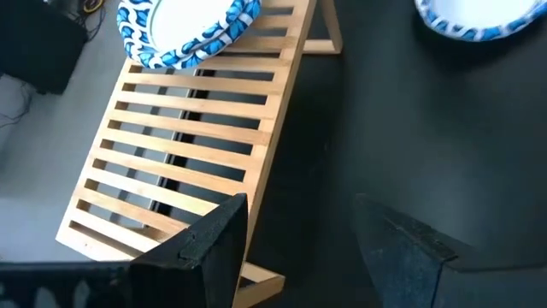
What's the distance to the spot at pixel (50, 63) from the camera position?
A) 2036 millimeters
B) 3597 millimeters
A) 2036 millimeters
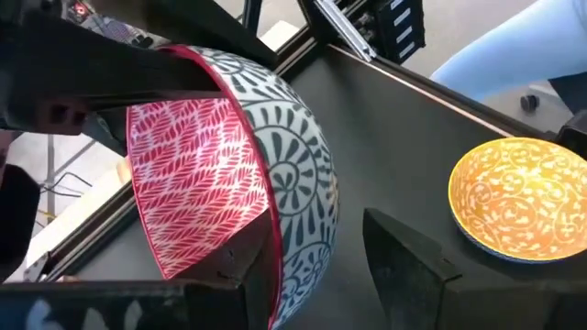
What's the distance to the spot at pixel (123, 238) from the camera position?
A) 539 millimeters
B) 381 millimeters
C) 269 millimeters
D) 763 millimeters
A) 539 millimeters
